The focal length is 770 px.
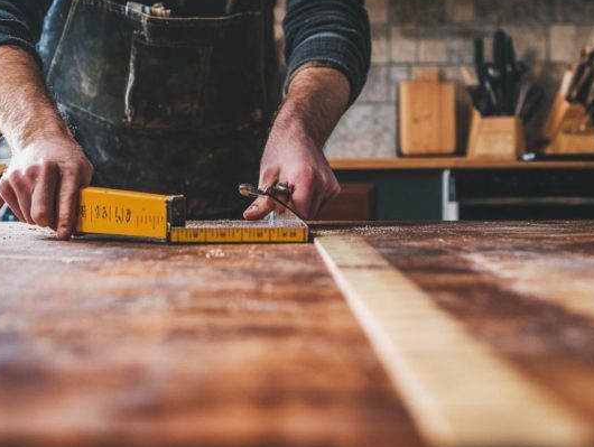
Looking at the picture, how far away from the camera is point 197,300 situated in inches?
19.7

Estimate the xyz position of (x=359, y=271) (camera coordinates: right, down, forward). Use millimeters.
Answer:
(49, 38, 611)

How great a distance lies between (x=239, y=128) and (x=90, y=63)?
314 mm

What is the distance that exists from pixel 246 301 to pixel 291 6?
3.74 ft

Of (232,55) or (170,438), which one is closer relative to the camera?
(170,438)

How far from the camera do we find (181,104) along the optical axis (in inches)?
58.3

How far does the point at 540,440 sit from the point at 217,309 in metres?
0.26

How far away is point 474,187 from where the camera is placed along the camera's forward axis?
7.67ft

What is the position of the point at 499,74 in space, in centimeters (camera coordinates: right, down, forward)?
(72, -53, 279)

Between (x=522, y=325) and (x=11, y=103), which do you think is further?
(x=11, y=103)

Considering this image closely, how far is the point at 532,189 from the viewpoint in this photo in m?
2.36

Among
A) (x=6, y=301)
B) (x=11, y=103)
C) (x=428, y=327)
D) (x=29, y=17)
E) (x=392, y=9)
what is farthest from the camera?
(x=392, y=9)

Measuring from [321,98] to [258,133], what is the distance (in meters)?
0.26

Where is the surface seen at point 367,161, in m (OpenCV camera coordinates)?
(0.21, -0.19, 2.34)

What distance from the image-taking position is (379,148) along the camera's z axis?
2967mm

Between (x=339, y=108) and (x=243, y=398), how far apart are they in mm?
1117

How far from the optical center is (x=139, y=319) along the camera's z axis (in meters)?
0.44

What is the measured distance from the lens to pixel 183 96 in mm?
1483

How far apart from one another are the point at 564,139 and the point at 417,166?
72 centimetres

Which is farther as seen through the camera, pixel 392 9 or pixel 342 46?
pixel 392 9

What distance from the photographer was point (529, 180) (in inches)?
93.1

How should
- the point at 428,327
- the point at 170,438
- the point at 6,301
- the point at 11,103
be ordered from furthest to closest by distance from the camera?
the point at 11,103 > the point at 6,301 > the point at 428,327 > the point at 170,438

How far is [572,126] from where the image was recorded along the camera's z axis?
2789 millimetres
